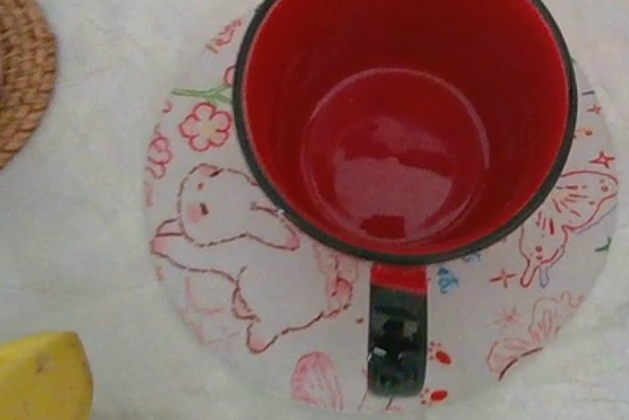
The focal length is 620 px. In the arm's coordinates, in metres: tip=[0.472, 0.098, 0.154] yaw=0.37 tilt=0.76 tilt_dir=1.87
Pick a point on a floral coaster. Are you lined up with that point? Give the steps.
Floral coaster: pixel (227, 255)
Spot straight below the gripper: (378, 347)
Gap right in the picture: about -0.054 m
Gap up in the picture: about 0.030 m
Picture right, in the arm's axes = (cos(yaw), sin(yaw)) = (cos(0.37), sin(0.37)) = (0.932, 0.362)
Picture up, in the arm's axes = (-sin(yaw), cos(yaw)) = (-0.362, 0.932)
Move = gap right * picture right + gap up * picture up = -0.054 * (0.932, 0.362) + 0.030 * (-0.362, 0.932) = (-0.061, 0.008) m
Goal = tip + move = (0.472, 0.098) + (-0.061, 0.008) = (0.411, 0.106) m
Length of the move = sqrt((-0.061)^2 + 0.008^2) = 0.062 m
Lined up (within 0.02 m)? 0.062 >= 0.02, so no
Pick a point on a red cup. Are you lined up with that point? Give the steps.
Red cup: pixel (408, 106)
Spot straight below the gripper: (378, 347)
Gap right in the picture: about 0.015 m
Gap up in the picture: about 0.086 m
Picture right, in the arm's axes = (cos(yaw), sin(yaw)) = (cos(0.37), sin(0.37)) = (0.932, 0.362)
Picture up, in the arm's axes = (-sin(yaw), cos(yaw)) = (-0.362, 0.932)
Move = gap right * picture right + gap up * picture up = 0.015 * (0.932, 0.362) + 0.086 * (-0.362, 0.932) = (-0.017, 0.086) m
Goal = tip + move = (0.472, 0.098) + (-0.017, 0.086) = (0.455, 0.184) m
Length of the move = sqrt((-0.017)^2 + 0.086^2) = 0.088 m
Lined up (within 0.02 m)? 0.088 >= 0.02, so no
